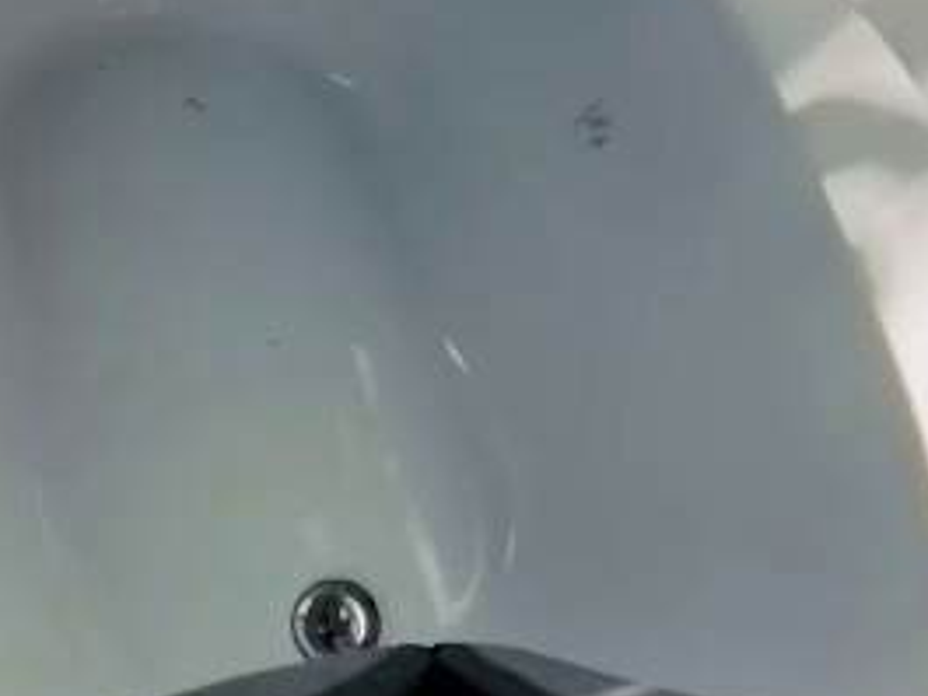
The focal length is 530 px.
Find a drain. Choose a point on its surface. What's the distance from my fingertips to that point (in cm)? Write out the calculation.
Where the fingertips would meet: pixel (470, 637), depth ≈ 11.0 cm
Drain: pixel (334, 617), depth ≈ 38.5 cm
Ahead = object depth - fingertip depth = 38.5 - 11.0 = 27.5 cm
Right of the fingertips ≈ -8.4 cm
Down from the fingertips ≈ 11.9 cm
Straight-line distance = sqrt(ahead^2 + right^2 + down^2) = sqrt(27.5^2 + (-8.4)^2 + 11.9^2) = 31.1 cm
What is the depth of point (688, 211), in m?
0.35
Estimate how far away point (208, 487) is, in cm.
39.0
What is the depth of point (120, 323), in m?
0.41
